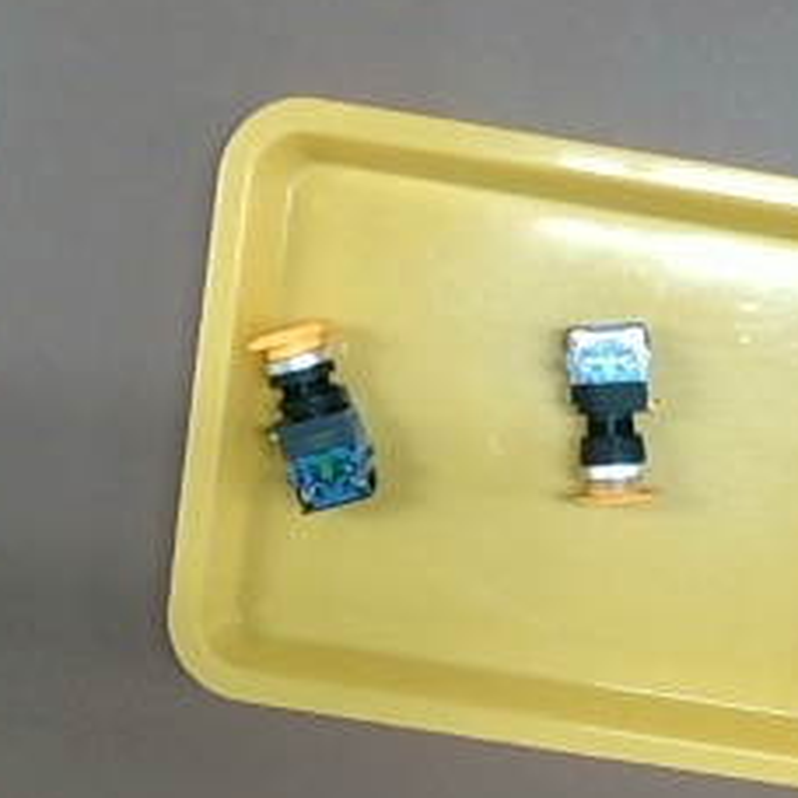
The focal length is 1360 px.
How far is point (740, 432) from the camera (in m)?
0.614
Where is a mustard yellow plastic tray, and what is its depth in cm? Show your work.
Pixel: (726, 624)
Endpoints: (525, 745), (619, 153)
Size in the image = sqrt((619 - 525)**2 + (745 - 153)**2) = 599 px
Physical size ~ 26.3 cm
Distance = focal length * physical size / size in the image = 1360 * 26.3 / 599 = 59.7 cm
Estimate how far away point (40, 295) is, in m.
0.606
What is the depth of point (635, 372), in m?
0.581
